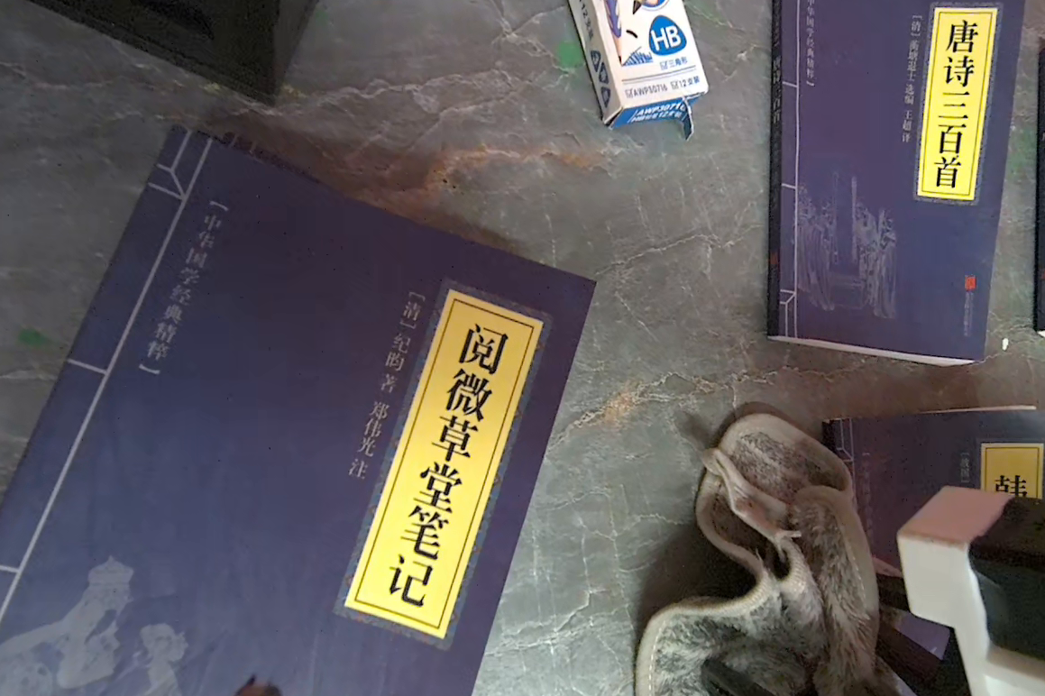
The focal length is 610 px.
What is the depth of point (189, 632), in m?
0.163
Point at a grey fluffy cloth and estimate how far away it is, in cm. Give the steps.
Pixel: (776, 513)
Opposite edges: (699, 597), (874, 658)
Size in pixels = √((874 − 699)² + (658 − 597)²) = 185 px
Physical size ≈ 7.5 cm
Depth = focal length × physical size ÷ size in pixels = 610 × 7.5 ÷ 185 = 24.7 cm
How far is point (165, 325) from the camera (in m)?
0.166
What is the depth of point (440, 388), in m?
0.181
